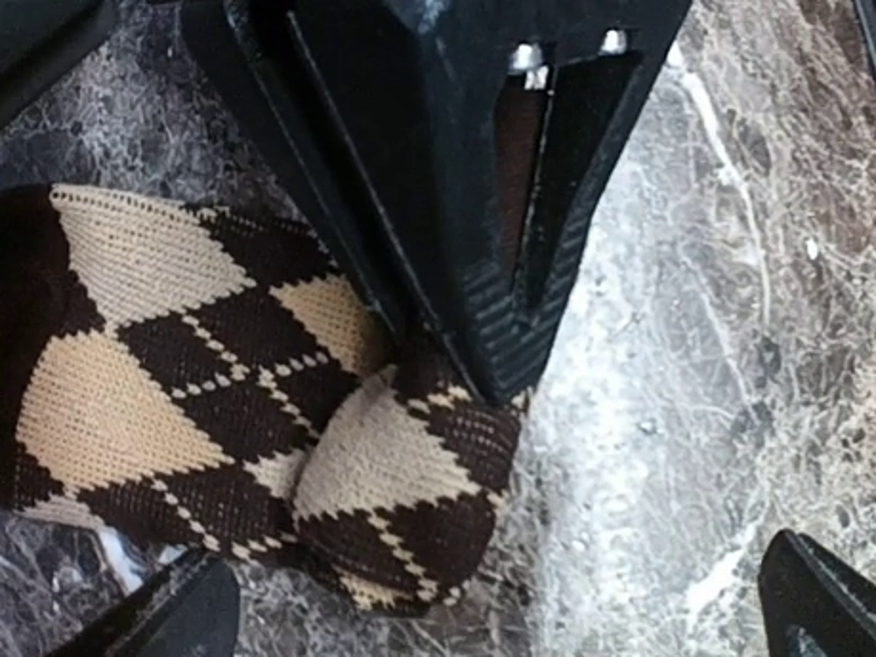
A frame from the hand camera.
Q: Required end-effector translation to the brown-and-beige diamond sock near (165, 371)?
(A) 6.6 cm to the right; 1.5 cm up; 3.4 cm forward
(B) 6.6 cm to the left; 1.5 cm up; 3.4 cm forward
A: B
